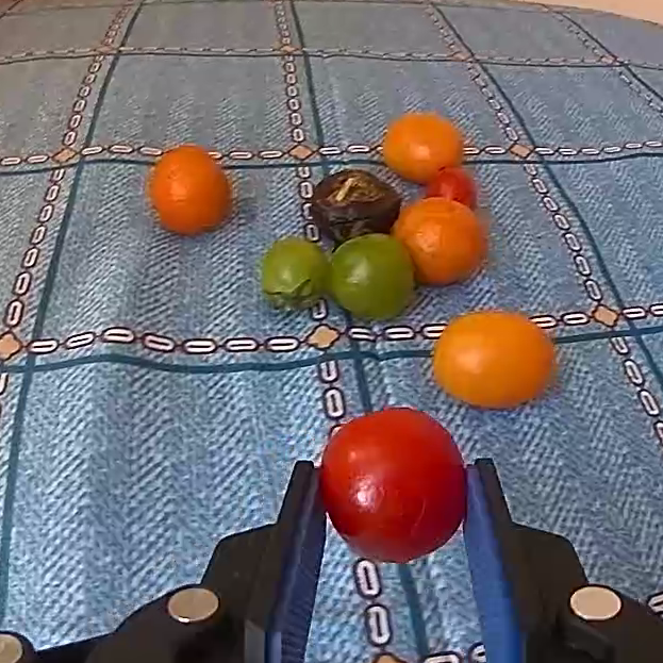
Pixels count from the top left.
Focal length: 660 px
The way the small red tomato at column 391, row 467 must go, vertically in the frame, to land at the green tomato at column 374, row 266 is up.
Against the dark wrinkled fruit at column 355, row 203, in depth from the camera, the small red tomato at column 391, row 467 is closer.
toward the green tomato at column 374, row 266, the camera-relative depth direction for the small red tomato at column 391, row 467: farther
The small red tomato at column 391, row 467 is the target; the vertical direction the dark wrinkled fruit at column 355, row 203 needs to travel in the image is down.
